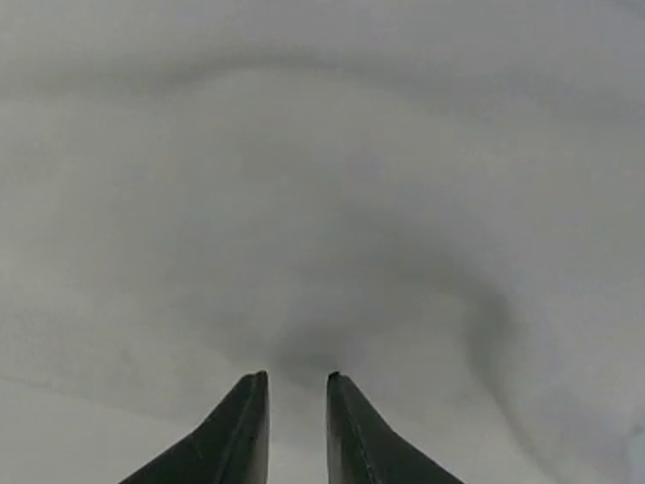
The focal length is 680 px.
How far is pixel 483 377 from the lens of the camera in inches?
6.71

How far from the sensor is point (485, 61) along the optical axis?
0.421 ft

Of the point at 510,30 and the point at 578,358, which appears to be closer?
the point at 510,30

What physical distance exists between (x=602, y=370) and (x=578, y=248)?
0.040m

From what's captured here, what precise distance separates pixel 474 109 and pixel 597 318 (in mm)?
63

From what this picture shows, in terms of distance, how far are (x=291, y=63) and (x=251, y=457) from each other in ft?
0.233

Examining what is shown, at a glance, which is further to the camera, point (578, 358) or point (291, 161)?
point (578, 358)

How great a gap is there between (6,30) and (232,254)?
60 mm

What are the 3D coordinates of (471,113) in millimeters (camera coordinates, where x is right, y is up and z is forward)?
(28, 24, 134)

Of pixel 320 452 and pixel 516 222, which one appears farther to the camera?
pixel 320 452

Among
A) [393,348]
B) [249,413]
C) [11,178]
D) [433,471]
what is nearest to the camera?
[433,471]

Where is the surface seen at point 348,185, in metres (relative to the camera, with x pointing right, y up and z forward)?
(0.005, 0.011, 0.141)

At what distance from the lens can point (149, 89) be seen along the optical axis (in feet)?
0.419

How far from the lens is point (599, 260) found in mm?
153

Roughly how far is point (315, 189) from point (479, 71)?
0.038m

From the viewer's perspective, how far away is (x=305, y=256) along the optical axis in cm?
14.9

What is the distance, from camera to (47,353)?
0.160 m

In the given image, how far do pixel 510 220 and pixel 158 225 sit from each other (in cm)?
7.5

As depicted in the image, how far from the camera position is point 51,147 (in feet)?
0.436

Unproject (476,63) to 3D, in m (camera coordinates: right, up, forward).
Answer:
(0.028, 0.032, 0.129)

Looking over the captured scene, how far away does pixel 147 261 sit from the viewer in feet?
0.485

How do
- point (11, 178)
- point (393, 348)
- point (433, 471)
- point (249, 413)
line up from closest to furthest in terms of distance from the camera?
point (433, 471) < point (249, 413) < point (11, 178) < point (393, 348)

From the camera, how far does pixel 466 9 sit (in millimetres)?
124
